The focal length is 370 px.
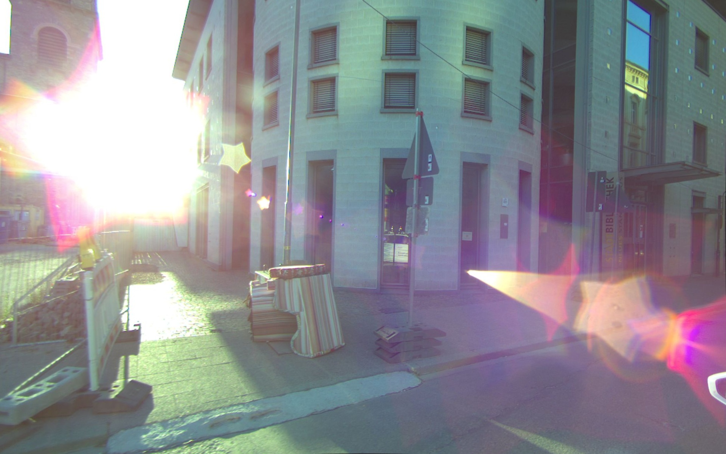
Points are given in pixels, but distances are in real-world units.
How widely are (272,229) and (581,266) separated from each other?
9.17m

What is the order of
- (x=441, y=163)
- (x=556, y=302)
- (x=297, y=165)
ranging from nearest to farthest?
(x=556, y=302)
(x=441, y=163)
(x=297, y=165)

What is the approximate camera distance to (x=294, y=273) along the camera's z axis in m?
4.58

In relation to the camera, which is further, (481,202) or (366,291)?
(481,202)

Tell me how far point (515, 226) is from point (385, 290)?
4017 mm

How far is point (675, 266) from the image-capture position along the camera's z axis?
14207mm

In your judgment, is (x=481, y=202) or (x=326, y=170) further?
(x=326, y=170)

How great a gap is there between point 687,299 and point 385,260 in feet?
24.7

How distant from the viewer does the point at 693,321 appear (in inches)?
271

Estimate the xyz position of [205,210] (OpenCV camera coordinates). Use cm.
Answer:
(-743, -83, 1728)

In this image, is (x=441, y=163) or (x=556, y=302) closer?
(x=556, y=302)

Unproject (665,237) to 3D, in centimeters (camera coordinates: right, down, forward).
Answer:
(1111, 28, 1379)

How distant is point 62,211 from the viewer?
127 feet

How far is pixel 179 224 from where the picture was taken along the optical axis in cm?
2346

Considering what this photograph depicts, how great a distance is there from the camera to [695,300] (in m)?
8.75

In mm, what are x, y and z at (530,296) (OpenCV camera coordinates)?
(3704, 1449, 8376)

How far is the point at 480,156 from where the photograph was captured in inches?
360

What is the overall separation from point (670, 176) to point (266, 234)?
1382 cm

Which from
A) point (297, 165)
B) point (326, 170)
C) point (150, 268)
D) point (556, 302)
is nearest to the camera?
point (556, 302)

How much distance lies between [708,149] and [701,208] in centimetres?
256

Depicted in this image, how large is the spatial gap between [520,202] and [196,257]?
49.0 ft

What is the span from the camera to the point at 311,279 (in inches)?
186

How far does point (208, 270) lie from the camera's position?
12.7 meters
